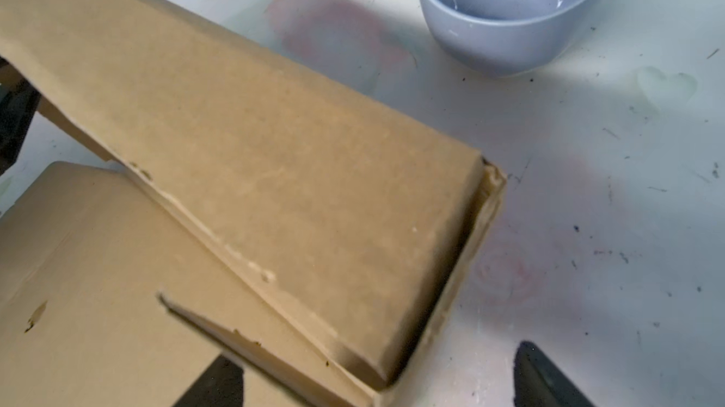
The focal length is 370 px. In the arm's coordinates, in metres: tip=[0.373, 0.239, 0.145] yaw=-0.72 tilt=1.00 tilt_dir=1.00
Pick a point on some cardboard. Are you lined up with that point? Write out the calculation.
Cardboard: at (79, 363)
Going straight down, the gripper lands at: (424, 370)
Offset right in the image ≈ -0.234 m
Offset up in the image ≈ 0.002 m
Image right, in the arm's axes = (cos(yaw), sin(yaw)) = (cos(-0.72), sin(-0.72)) = (0.752, -0.659)
Image up, in the arm's axes = (-sin(yaw), cos(yaw)) = (0.659, 0.752)
Move = offset right × image right + offset up × image up = -0.234 × (0.752, -0.659) + 0.002 × (0.659, 0.752) = (-0.175, 0.156) m
Goal = tip + move = (0.373, 0.239) + (-0.175, 0.156) = (0.198, 0.395) m
Distance to move = √((-0.175)² + 0.156²) = 0.234 m
Lined up (within 0.02 m)? 0.234 ≥ 0.02, so no
